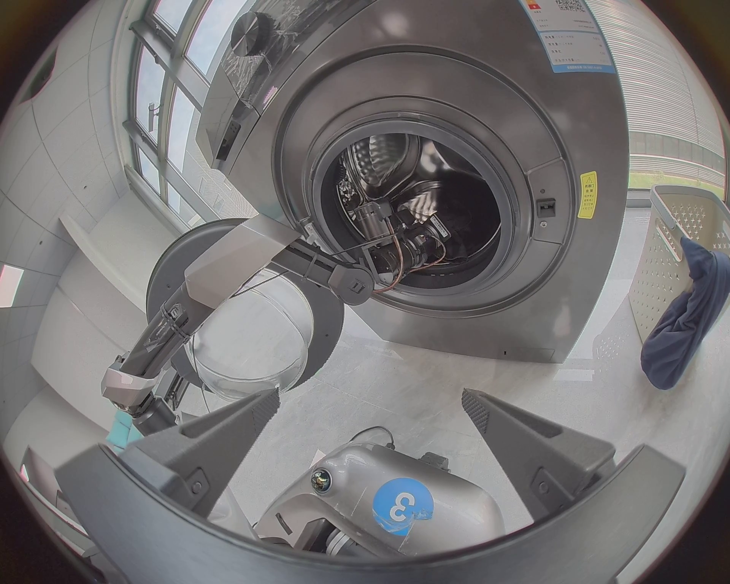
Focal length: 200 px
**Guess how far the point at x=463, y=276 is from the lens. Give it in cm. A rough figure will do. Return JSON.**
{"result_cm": 33}

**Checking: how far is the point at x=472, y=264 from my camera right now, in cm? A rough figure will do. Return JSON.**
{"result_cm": 33}

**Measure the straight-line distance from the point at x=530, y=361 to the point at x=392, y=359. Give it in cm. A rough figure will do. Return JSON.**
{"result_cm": 44}

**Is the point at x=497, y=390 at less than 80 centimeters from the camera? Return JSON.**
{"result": true}

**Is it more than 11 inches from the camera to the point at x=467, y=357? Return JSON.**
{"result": true}

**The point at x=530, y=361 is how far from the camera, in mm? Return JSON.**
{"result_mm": 410}

